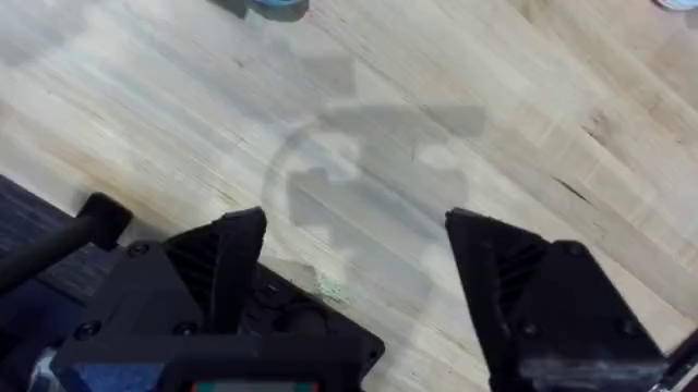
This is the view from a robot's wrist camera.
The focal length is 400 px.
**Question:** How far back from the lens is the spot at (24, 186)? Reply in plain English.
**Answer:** The spot at (24, 186) has a depth from the camera of 41.6 centimetres.

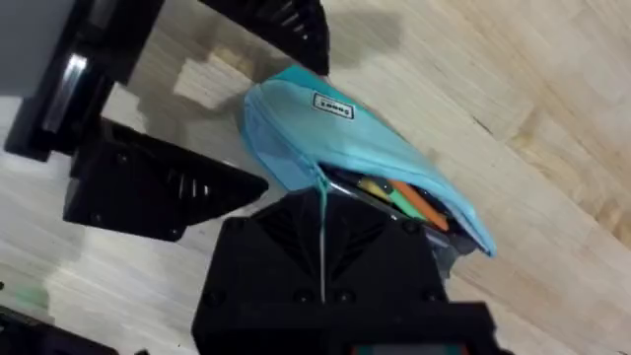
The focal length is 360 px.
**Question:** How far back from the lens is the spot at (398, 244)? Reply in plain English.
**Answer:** The spot at (398, 244) has a depth from the camera of 15.1 centimetres.

